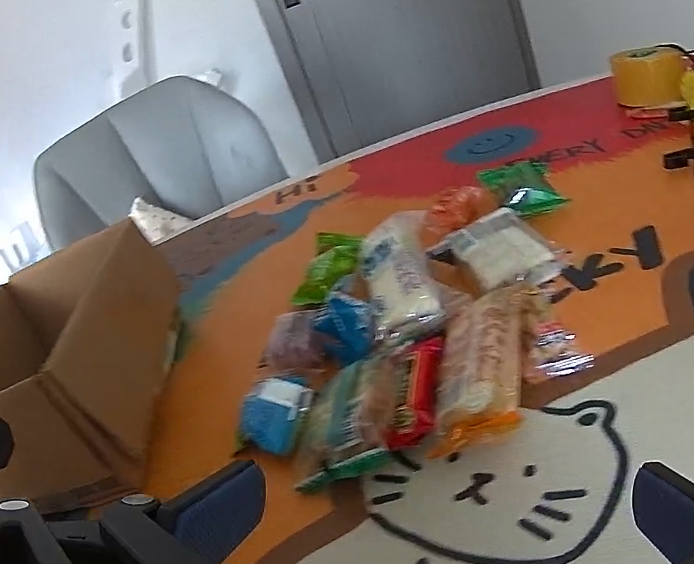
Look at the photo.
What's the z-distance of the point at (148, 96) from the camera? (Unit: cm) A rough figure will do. Estimated at 108 cm.
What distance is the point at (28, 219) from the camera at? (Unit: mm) The camera is 2115 mm from the point at (28, 219).
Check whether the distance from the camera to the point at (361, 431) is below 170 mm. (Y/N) N
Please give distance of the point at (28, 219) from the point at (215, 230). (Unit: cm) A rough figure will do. About 189 cm apart.
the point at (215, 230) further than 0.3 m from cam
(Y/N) Y
